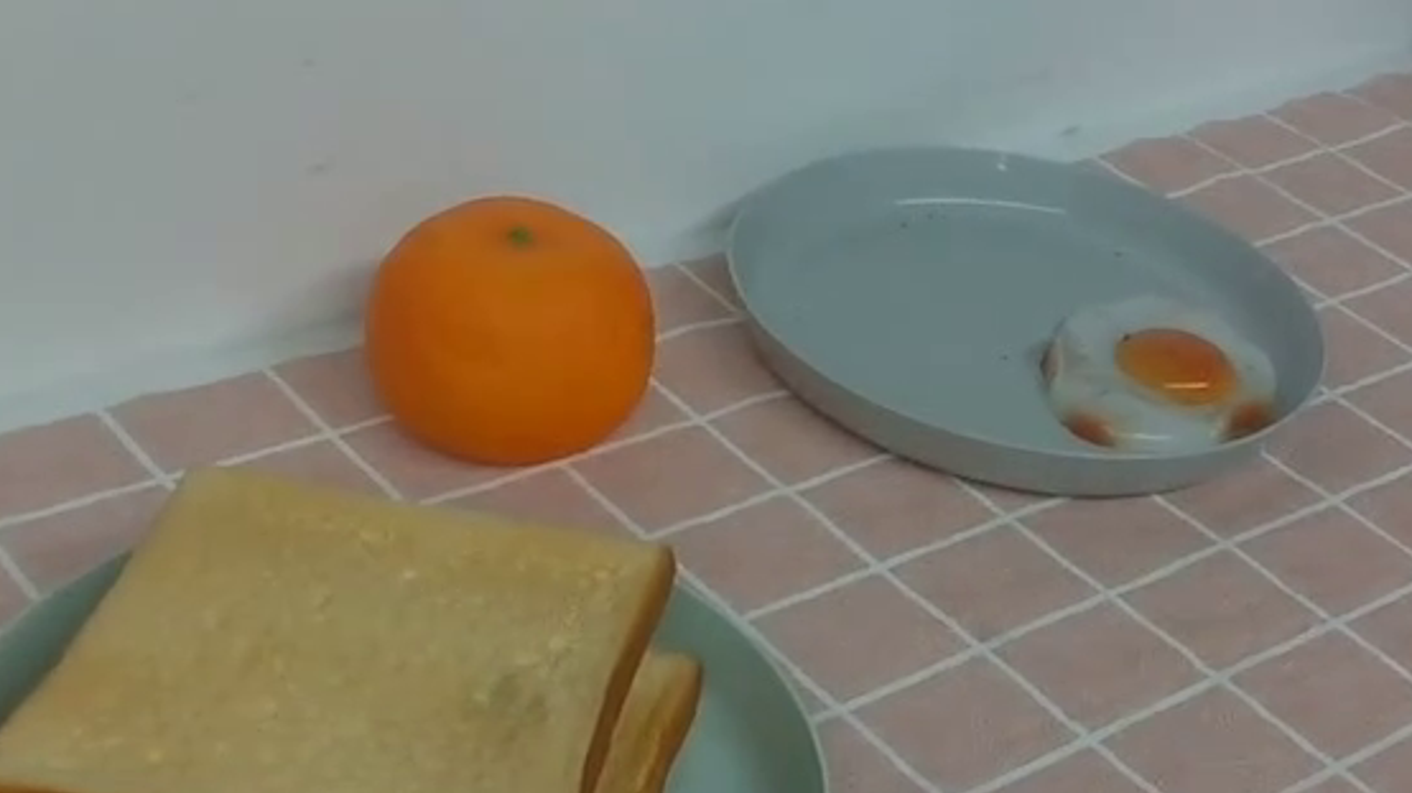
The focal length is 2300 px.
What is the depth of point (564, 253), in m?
0.618
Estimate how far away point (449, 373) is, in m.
0.612
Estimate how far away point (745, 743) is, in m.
0.549
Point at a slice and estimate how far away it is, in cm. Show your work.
Position in the image: (309, 733)
Edges: (66, 651), (605, 750)
Size in the image = √((605 - 66)² + (750 - 651)²) = 548 px
Actual size ≈ 11.2 cm
Depth = focal length · actual size / size in the image = 2300 · 11.2 / 548 = 47.0 cm
